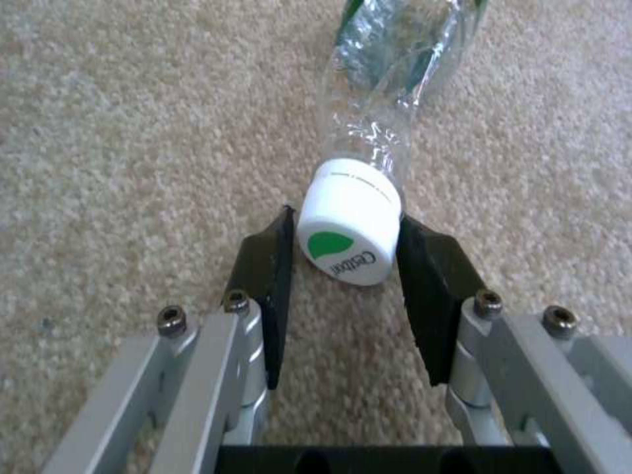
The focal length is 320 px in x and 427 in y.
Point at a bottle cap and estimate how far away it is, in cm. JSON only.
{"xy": [347, 231], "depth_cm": 9.6}
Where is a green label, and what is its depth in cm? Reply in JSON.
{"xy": [323, 242], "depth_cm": 10.3}
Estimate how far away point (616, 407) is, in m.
0.064
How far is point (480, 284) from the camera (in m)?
0.085
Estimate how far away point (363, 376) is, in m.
0.103
